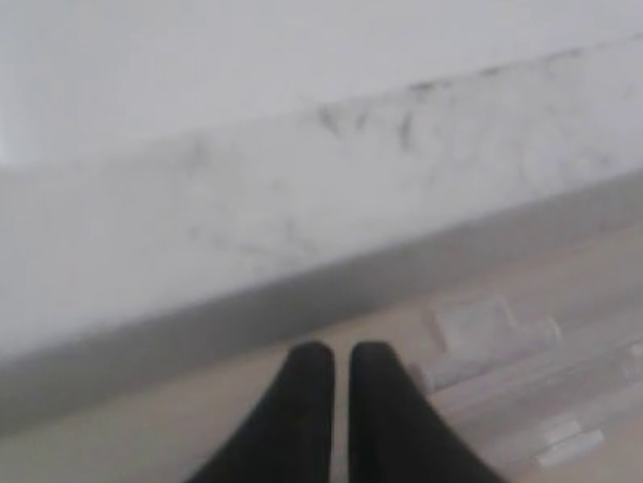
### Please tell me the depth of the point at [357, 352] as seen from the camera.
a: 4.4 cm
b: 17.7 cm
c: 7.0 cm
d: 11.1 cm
d

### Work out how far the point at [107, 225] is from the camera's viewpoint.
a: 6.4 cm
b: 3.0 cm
a

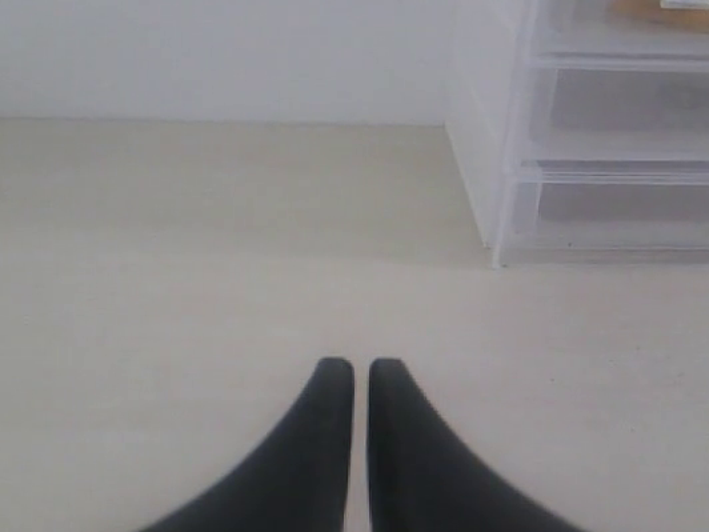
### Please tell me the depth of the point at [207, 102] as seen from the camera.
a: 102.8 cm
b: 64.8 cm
b

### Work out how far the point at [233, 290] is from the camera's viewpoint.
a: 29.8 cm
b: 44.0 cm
b

